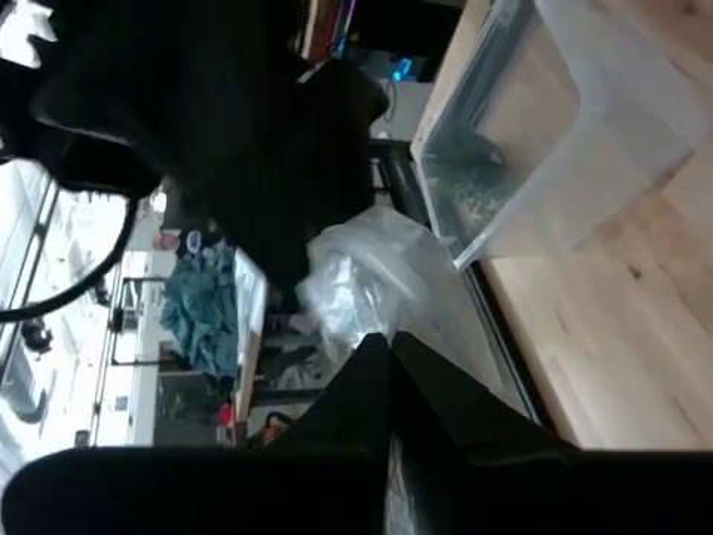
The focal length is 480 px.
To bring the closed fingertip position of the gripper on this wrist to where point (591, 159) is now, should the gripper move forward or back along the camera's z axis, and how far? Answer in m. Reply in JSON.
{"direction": "forward", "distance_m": 0.297}

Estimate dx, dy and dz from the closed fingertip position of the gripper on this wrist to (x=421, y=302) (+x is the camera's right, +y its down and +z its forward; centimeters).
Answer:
(0.7, -1.2, 0.3)

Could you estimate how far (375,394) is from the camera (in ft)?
0.240

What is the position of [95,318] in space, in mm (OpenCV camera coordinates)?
(-2542, 499, 4617)

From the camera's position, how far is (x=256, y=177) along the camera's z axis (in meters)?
0.121

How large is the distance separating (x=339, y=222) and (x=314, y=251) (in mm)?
42

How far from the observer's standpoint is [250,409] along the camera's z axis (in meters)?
2.234

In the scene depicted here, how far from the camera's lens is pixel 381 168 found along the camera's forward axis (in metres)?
2.088

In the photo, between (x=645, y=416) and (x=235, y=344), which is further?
(x=235, y=344)

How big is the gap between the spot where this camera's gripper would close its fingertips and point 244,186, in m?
0.056

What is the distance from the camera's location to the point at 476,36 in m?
0.775

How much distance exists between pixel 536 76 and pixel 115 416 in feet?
16.222

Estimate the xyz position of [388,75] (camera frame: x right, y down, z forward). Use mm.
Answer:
(173, -1044, 2616)

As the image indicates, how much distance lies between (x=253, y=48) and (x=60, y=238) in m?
5.016

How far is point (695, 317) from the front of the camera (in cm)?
42.1

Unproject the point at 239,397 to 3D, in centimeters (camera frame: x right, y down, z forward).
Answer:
(-51.8, 57.7, 211.9)

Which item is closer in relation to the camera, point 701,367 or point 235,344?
point 701,367

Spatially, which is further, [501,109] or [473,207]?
[501,109]

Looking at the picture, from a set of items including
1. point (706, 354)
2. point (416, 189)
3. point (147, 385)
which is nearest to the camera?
point (706, 354)

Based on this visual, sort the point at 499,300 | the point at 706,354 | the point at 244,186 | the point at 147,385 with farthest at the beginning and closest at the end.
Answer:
the point at 147,385 → the point at 499,300 → the point at 706,354 → the point at 244,186

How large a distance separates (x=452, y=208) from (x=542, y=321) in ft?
0.603

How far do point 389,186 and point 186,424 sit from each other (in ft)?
12.339

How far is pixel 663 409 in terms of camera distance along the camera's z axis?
44.8 centimetres

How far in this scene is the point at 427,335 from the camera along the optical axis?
4.26 inches

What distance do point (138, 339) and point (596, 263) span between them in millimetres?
4631

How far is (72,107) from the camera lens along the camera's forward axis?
124 mm

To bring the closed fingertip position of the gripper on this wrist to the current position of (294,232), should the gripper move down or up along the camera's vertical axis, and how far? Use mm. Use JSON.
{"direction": "up", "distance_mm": 29}
